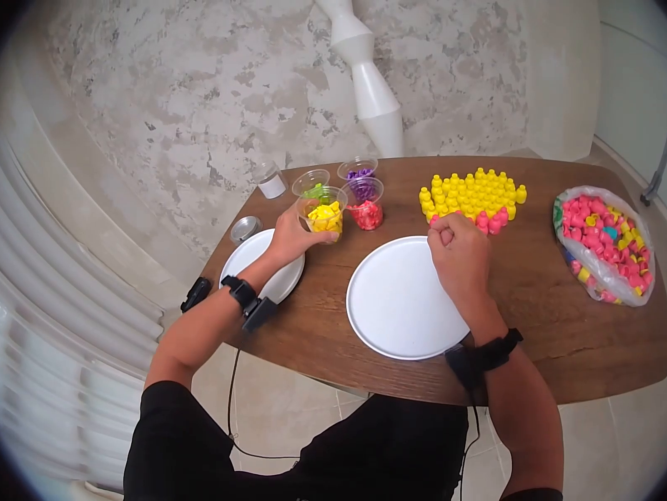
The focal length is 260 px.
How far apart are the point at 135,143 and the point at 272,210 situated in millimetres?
1135

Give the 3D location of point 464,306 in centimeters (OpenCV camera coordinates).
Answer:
(16.4, 7.2, 28.8)

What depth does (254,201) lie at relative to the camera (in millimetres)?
796

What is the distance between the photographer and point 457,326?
1.150ft

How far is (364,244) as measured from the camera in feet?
1.798

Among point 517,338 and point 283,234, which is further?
point 283,234

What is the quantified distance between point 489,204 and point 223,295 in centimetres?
51.8

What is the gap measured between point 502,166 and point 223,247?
781 mm

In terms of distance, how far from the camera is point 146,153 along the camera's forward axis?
1.137 meters

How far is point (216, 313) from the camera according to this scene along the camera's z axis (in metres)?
0.368

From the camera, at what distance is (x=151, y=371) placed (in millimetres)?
263

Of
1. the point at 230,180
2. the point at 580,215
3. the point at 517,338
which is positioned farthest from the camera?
the point at 230,180

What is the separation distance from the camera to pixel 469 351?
11.05 inches

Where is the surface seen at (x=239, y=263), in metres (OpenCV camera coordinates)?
(-0.233, 0.033, 0.607)

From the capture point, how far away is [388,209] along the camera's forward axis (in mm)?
579

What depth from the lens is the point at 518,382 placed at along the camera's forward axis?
0.685ft

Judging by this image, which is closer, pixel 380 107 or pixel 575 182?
pixel 575 182

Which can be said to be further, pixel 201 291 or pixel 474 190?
pixel 201 291

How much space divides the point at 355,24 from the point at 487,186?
82.8cm

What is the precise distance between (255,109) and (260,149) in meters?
0.235

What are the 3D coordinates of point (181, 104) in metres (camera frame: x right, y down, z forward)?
(-0.802, -0.744, 1.000)

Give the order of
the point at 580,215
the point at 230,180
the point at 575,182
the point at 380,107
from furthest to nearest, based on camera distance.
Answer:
the point at 230,180, the point at 380,107, the point at 575,182, the point at 580,215

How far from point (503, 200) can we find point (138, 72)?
1.568 meters
